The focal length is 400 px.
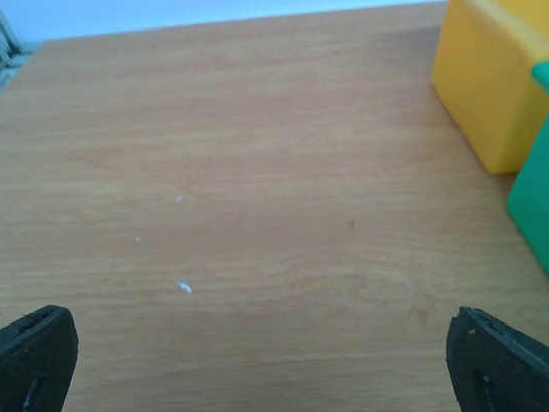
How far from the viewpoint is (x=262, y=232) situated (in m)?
0.215

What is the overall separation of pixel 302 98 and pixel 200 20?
0.687ft

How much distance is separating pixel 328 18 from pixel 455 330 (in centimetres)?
36.3

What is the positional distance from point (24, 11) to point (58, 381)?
0.475m

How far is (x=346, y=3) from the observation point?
1.387ft

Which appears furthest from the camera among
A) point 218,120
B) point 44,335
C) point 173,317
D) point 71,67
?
point 71,67

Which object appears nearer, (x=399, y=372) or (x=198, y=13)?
(x=399, y=372)

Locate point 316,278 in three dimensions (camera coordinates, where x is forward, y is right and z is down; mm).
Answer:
(193, 20, 35)

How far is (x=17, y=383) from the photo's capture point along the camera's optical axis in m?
0.073

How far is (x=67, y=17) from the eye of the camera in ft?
1.392

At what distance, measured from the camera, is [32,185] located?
25.5 cm

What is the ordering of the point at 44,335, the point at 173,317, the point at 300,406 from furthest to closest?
the point at 173,317 → the point at 300,406 → the point at 44,335

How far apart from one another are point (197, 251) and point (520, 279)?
154 millimetres

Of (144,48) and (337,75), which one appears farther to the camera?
(144,48)

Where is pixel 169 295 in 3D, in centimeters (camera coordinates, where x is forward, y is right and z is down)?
(19.3, -5.1, 4.3)

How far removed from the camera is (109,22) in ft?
1.406

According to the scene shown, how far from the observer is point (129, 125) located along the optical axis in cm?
29.2

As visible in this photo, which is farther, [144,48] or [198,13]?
[198,13]

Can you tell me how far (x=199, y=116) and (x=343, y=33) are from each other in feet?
0.550

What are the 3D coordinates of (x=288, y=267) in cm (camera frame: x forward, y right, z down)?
(19.9, 0.7, 3.0)

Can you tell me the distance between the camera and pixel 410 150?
249 millimetres

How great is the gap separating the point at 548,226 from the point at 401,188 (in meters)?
0.072

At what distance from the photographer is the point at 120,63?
1.187 ft
